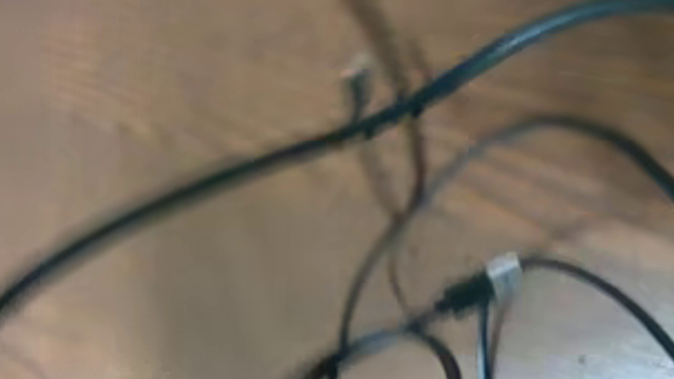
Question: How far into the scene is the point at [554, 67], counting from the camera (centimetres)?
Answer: 33.4 cm

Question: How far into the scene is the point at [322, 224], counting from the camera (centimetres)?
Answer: 44.2 cm

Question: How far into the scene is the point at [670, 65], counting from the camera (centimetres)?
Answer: 29.4 cm

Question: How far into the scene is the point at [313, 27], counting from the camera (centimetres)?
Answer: 45.5 cm

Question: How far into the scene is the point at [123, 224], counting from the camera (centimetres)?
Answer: 60.3 cm

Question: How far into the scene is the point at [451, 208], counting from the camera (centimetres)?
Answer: 37.3 cm

